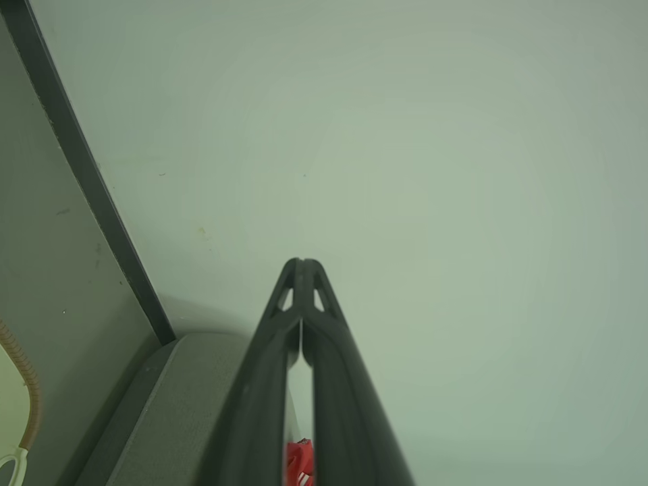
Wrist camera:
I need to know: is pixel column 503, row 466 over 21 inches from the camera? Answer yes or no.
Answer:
yes
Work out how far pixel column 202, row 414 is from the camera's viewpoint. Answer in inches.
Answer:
about 23 inches
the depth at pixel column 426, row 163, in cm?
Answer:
about 56 centimetres
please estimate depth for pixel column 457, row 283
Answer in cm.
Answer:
about 68 centimetres
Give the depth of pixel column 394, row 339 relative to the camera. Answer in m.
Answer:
about 0.78 metres
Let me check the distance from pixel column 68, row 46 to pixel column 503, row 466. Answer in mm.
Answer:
about 1546 millimetres
